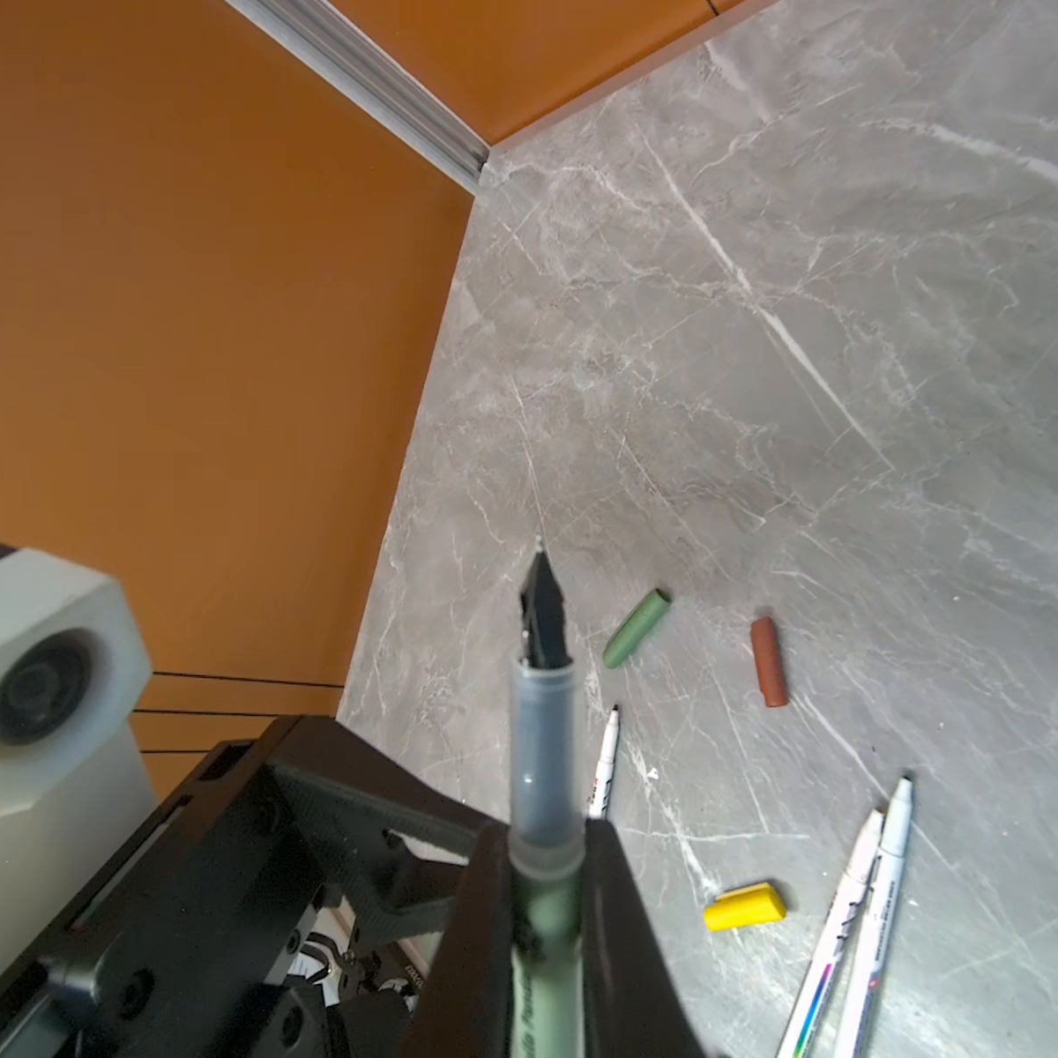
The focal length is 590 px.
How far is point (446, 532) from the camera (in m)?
0.565
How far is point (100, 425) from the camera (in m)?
0.532
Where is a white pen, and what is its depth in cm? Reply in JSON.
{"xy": [853, 883], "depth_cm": 25.9}
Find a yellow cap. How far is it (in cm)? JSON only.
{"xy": [754, 905], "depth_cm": 28.2}
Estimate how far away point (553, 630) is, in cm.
7.7
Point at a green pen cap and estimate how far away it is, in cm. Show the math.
Position in the image: (653, 604)
Edge pixels: (603, 664), (664, 593)
Span in pixels = sqrt((664 - 603)^2 + (664 - 593)^2) = 94 px
Actual span ≈ 5.9 cm
Depth = focal length * actual span / span in pixels = 590 * 5.9 / 94 = 37.0 cm
